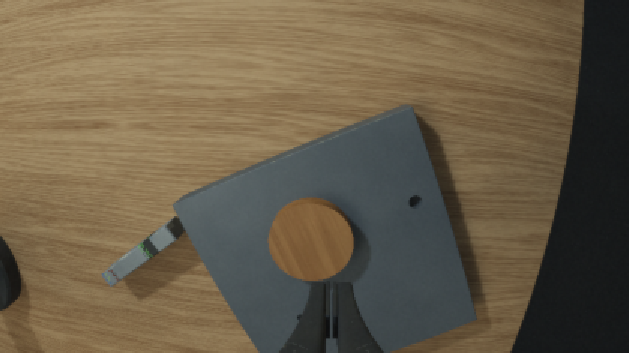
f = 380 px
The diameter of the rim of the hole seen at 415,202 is 0.8 cm.
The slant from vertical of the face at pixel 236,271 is 90 deg.
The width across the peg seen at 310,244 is 5.1 cm.
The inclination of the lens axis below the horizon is 75 deg.
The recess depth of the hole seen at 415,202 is 0.8 cm.
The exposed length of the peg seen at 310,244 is 1.1 cm.
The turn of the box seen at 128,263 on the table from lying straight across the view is 34 deg.
